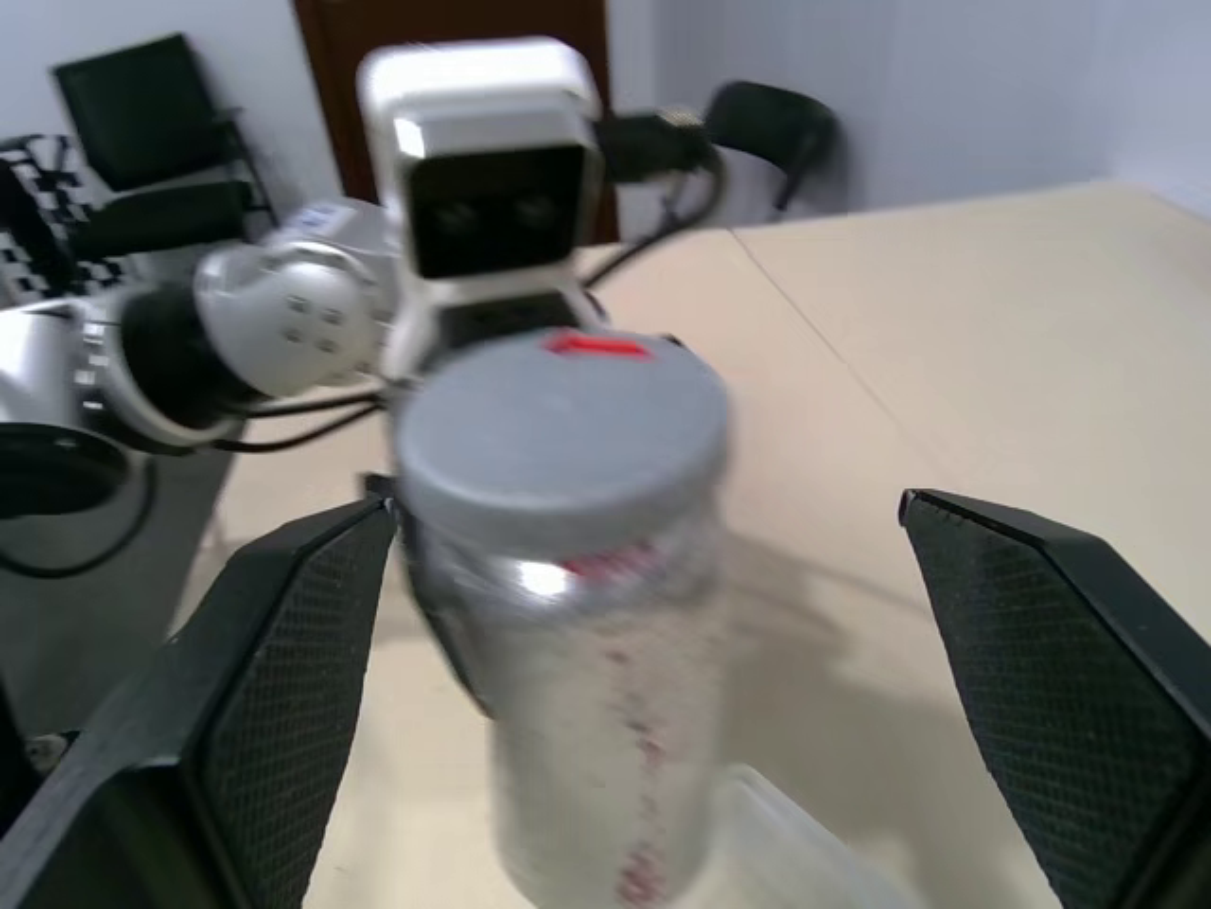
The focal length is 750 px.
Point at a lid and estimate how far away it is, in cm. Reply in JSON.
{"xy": [557, 444], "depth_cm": 9.3}
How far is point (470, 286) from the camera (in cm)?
18.3
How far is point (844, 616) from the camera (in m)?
0.324
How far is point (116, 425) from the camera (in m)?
0.264
